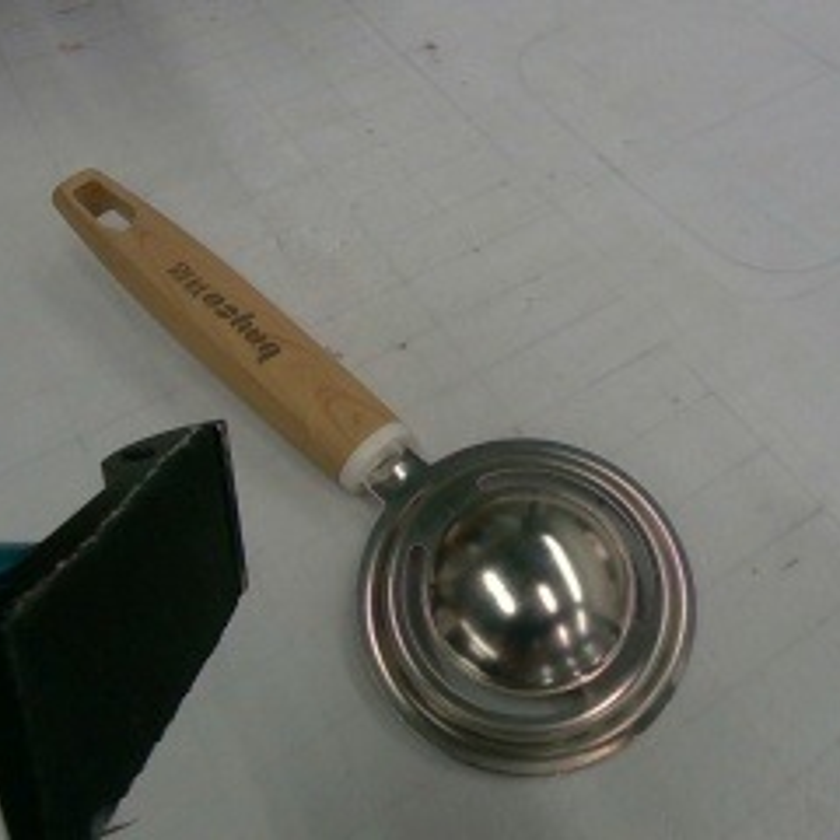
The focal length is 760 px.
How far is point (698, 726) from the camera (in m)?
0.15
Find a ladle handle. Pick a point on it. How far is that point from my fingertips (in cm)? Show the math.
Where the fingertips would meet: at (563, 463), depth ≈ 11.2 cm
Ladle handle: at (222, 320), depth ≈ 18.3 cm
Ahead = object depth - fingertip depth = 18.3 - 11.2 = 7.1 cm
Right of the fingertips ≈ -7.6 cm
Down from the fingertips ≈ -3.0 cm
Straight-line distance = √(ahead² + right² + down²) = √(7.1² + (-7.6)² + (-3.0)²) = 10.8 cm
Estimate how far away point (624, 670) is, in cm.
15.6
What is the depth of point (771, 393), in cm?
19.7
